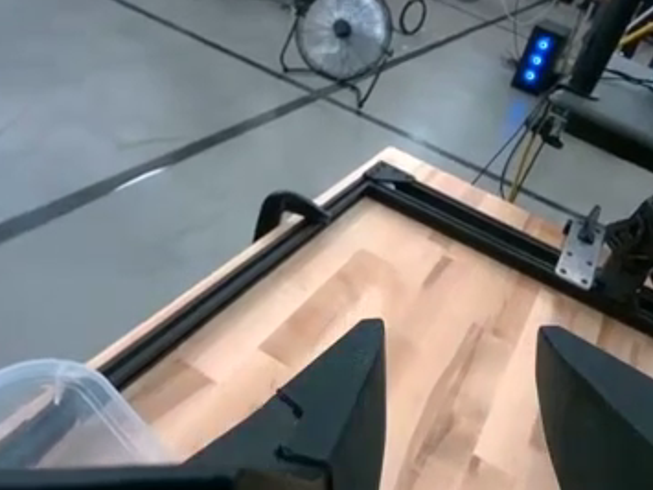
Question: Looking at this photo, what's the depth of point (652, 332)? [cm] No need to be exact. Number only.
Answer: 73

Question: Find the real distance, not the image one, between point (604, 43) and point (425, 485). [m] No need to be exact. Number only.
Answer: 0.73

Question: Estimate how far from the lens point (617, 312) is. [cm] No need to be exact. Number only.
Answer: 74

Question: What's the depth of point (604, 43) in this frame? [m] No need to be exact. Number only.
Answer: 0.87

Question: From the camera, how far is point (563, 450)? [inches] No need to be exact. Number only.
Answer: 3

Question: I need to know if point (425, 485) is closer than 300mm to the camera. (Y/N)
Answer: N.

